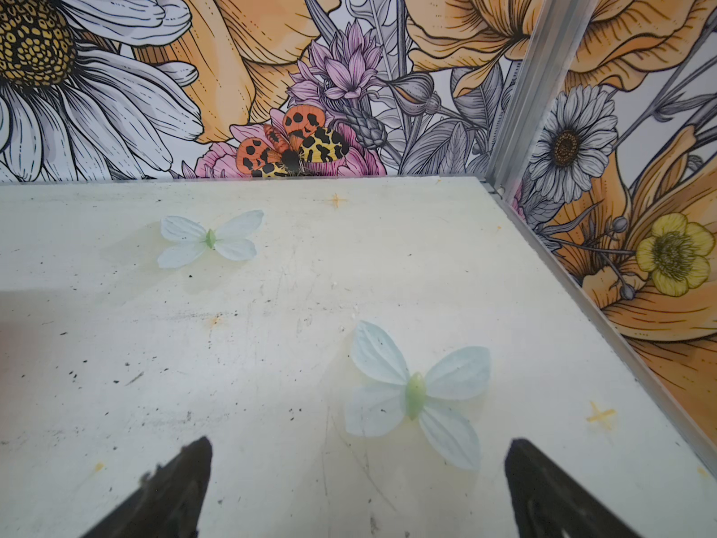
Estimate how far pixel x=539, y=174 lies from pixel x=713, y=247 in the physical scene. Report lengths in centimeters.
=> approximately 20.9 centimeters
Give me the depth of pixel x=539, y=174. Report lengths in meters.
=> approximately 0.413 meters
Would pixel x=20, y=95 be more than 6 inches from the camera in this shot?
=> yes
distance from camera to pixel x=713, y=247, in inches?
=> approximately 9.2 inches
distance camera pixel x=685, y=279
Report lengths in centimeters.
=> approximately 25.2 centimeters
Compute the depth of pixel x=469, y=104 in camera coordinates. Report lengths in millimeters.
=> approximately 412 millimeters
